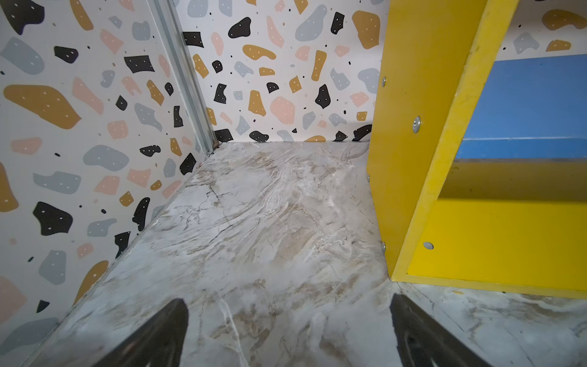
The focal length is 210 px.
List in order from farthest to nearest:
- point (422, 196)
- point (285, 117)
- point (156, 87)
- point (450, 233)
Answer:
point (285, 117), point (156, 87), point (450, 233), point (422, 196)

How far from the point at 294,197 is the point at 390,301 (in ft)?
0.586

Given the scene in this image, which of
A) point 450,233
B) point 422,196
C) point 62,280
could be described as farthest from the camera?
point 62,280

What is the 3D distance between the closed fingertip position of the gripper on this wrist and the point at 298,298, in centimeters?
12.0

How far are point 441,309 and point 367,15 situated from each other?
0.420 m

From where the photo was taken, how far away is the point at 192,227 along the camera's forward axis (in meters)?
0.294

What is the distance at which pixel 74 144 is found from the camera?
0.272 meters

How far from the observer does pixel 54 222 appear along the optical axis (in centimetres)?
25.4

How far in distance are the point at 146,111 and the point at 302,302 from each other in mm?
400

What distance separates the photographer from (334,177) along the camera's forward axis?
0.349 meters

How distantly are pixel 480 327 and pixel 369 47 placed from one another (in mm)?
412

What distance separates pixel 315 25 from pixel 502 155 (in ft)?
1.224

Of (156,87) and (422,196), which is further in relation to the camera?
(156,87)

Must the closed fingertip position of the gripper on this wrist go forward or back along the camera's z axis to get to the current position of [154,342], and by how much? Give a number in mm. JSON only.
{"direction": "back", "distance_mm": 21}

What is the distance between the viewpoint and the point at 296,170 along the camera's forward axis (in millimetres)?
378

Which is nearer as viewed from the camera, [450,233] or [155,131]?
[450,233]

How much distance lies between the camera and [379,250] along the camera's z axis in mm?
236

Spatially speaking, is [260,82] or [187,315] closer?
[187,315]

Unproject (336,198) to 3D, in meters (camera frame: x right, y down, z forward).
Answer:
(0.070, 0.007, 0.309)

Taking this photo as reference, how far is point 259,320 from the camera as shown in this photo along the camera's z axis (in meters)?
0.192

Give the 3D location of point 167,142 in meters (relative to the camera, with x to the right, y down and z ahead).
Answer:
(-0.249, -0.097, 0.420)

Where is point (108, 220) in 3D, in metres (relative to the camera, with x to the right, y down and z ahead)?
(-0.276, 0.037, 0.315)

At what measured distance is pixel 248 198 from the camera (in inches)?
13.04

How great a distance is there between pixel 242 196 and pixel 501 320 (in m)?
0.316

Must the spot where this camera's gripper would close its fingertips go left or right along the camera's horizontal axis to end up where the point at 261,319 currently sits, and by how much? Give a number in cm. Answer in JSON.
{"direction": "left", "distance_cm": 2.5}

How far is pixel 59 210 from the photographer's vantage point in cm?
25.8

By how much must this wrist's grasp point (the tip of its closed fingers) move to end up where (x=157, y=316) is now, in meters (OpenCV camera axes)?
(-0.052, -0.005, -0.012)
